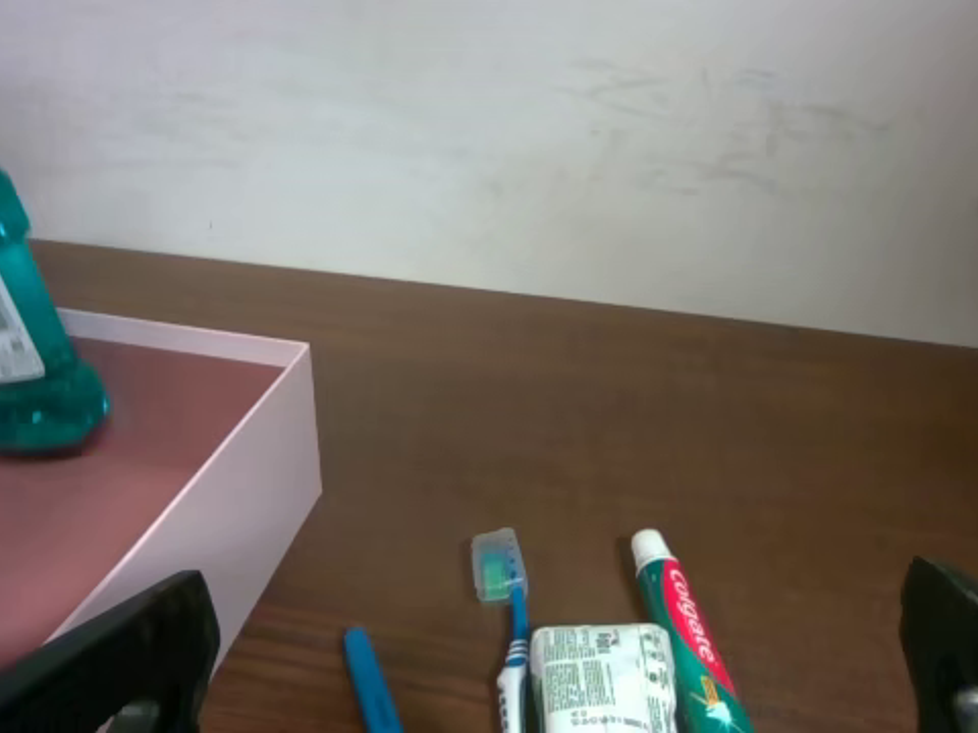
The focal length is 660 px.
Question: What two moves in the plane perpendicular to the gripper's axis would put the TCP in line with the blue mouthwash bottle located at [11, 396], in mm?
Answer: Left 242 millimeters / down 68 millimeters.

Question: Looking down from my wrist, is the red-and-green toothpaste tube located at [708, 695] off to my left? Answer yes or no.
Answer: No.

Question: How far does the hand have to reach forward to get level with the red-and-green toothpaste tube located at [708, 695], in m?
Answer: 0.107 meters.

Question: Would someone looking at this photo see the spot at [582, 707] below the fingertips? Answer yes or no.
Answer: Yes.

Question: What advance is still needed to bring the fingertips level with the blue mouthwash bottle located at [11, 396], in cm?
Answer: 19.6 centimeters.

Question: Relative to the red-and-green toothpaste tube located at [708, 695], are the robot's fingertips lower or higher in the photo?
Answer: Higher.

